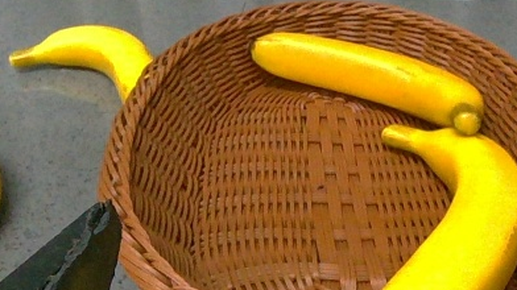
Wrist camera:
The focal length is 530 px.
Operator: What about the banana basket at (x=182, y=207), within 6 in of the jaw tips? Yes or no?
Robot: no
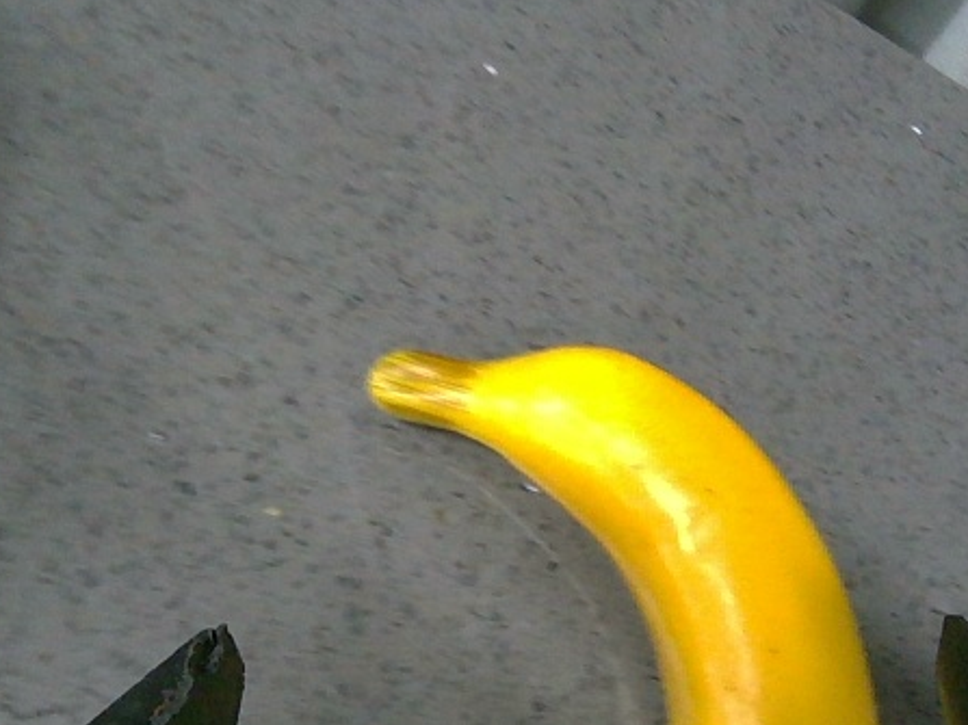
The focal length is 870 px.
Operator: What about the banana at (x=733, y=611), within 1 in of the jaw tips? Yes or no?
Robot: no
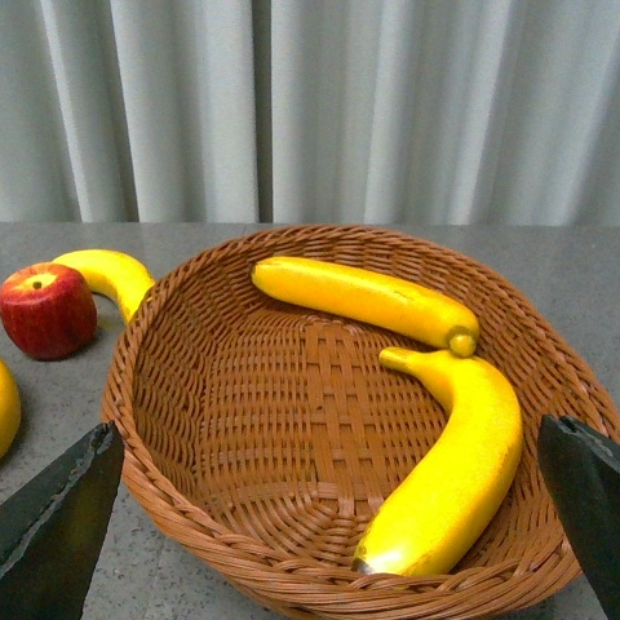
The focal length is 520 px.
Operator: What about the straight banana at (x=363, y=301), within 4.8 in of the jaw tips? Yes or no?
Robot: no
